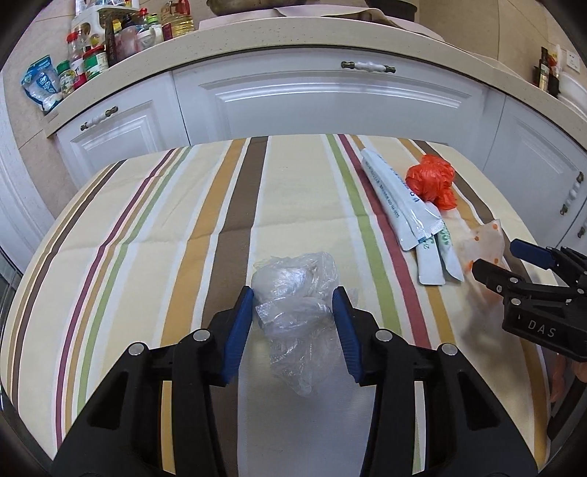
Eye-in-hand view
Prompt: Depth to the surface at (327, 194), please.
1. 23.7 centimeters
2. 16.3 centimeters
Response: 1.

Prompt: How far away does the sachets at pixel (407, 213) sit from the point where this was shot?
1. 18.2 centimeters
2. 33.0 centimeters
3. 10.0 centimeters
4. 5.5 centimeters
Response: 1.

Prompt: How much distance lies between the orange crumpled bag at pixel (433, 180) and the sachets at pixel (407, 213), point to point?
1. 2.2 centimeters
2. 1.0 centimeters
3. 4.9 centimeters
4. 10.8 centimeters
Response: 3.

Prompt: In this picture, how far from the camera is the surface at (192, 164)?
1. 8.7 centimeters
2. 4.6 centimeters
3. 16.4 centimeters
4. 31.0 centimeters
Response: 4.

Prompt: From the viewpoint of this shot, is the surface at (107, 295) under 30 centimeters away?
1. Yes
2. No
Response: 1.

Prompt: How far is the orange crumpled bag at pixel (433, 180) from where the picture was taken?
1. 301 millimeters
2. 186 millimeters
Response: 2.

